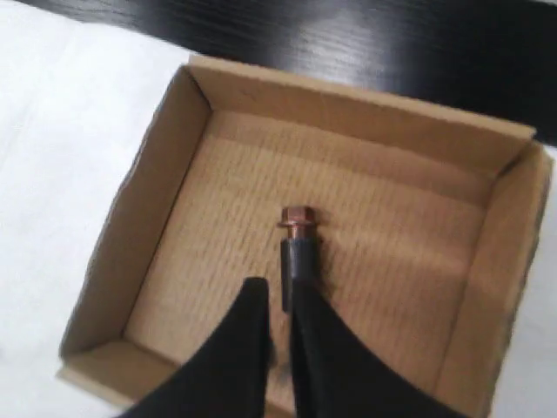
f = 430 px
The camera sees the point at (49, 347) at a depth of 9.0 inches.
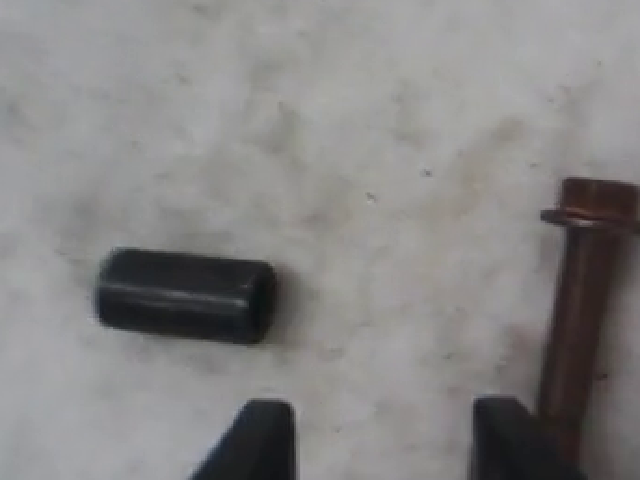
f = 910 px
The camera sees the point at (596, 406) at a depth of 6.9 inches.
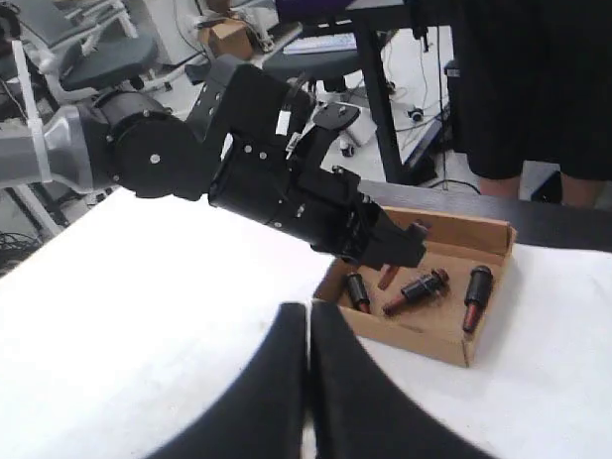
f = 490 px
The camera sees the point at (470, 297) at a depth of 18.4 inches.
